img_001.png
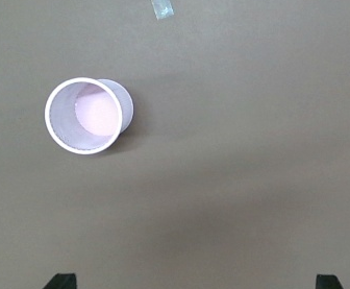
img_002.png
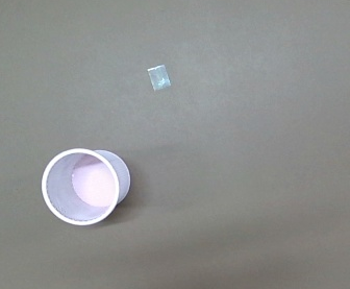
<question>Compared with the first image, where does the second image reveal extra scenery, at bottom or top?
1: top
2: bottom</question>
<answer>1</answer>
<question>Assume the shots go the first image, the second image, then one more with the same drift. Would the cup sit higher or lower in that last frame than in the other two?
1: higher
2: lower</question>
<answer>2</answer>
